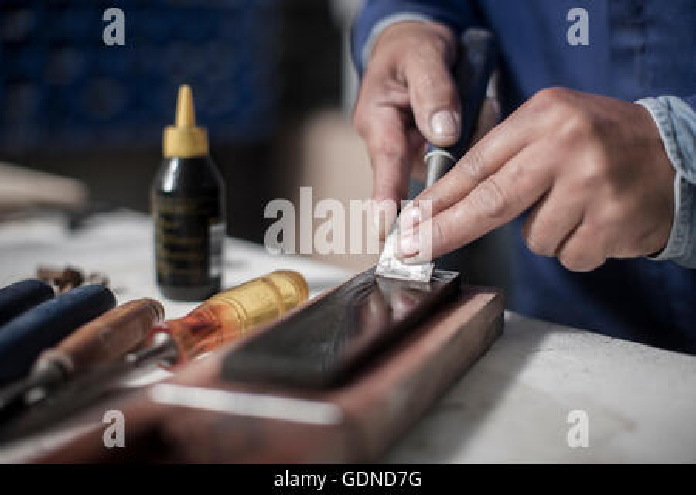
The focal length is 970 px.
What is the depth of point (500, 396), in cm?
47.9
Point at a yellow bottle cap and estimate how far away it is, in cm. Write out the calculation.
Pixel: (184, 130)
Edge pixels: (184, 157), (186, 84)
Span in the image = sqrt((186 - 184)^2 + (157 - 84)^2) = 73 px
Actual span ≈ 4.4 cm
Depth = focal length * actual span / span in the image = 970 * 4.4 / 73 = 58.5 cm
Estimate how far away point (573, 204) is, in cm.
50.8
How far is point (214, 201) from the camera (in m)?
0.594
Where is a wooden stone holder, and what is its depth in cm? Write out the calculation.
Pixel: (290, 440)
Edge pixels: (34, 458), (498, 333)
Span in the image = sqrt((498 - 34)^2 + (458 - 333)^2) = 481 px
Actual span ≈ 20.8 cm
Depth = focal length * actual span / span in the image = 970 * 20.8 / 481 = 41.9 cm
